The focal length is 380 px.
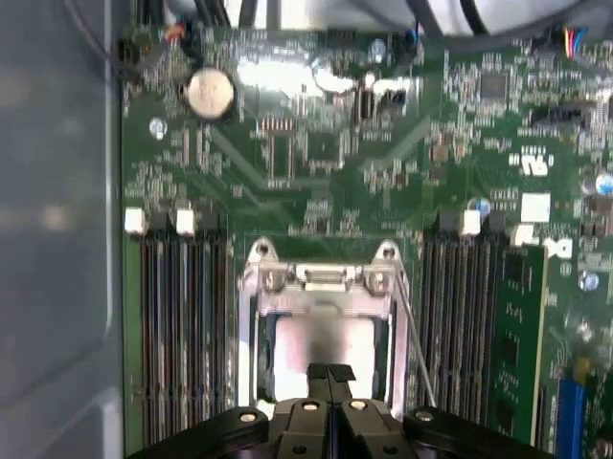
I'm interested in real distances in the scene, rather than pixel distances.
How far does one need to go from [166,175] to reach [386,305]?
11.4cm

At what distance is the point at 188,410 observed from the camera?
0.174 metres

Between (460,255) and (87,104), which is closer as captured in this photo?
(87,104)

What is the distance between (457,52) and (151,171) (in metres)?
0.146

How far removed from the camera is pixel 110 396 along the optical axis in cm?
16.8

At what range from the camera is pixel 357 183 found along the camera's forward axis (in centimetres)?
17.0

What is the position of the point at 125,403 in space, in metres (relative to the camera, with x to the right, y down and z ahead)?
(-0.083, 0.078, 0.174)

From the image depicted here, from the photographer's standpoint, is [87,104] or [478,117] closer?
[87,104]

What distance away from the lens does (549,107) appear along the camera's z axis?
16.8 cm

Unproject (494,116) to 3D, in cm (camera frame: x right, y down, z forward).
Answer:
(8.5, -5.3, 16.9)

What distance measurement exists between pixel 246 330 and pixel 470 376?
0.346 feet

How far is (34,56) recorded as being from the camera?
0.116 meters

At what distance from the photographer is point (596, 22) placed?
0.177m

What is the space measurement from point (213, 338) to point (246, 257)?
0.040 metres

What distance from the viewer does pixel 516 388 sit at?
0.504 ft

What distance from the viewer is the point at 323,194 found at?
6.70 inches

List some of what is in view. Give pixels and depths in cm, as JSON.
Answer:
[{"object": "coin battery", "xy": [209, 93], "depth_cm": 16.1}, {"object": "green memory stick", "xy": [517, 335], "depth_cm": 15.3}, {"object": "metal-framed socket", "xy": [261, 316], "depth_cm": 17.0}, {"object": "green motherboard", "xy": [288, 163], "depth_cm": 16.9}, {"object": "cpu", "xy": [326, 335], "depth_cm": 16.6}]

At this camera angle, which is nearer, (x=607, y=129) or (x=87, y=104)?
(x=87, y=104)
